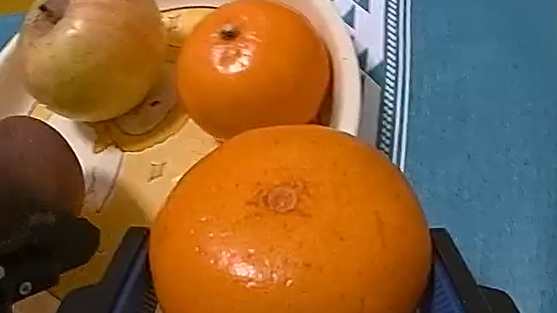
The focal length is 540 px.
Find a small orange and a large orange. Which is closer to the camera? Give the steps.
Small orange: pixel (251, 67), depth: about 18.9 cm
Large orange: pixel (290, 251), depth: about 8.8 cm
Depths: 8.8 < 18.9
Answer: large orange
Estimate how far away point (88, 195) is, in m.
0.232
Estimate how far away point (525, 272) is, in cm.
16.6
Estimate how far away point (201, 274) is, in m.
0.091
